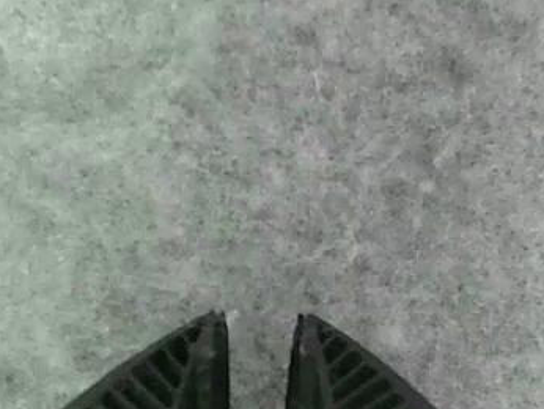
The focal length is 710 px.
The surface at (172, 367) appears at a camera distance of eleven centimetres.
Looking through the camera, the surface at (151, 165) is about thirteen centimetres away.
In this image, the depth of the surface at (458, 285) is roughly fourteen centimetres.
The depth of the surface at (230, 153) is thirteen centimetres.
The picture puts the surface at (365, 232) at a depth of fourteen centimetres.
